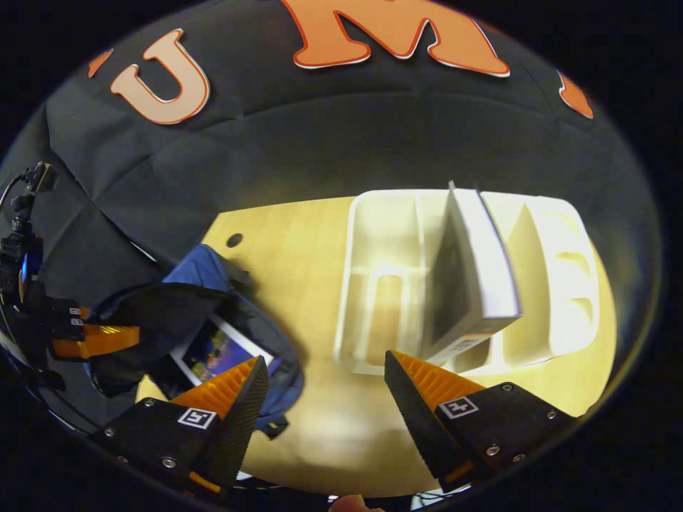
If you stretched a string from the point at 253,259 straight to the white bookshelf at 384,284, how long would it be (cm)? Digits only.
31.6

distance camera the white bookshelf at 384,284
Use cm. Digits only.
41.3

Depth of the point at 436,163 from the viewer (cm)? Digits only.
43.8

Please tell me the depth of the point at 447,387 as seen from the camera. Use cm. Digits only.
8.8

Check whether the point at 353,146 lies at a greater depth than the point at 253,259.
No.

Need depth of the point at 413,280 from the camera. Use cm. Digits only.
40.4

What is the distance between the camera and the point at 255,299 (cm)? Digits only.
45.1

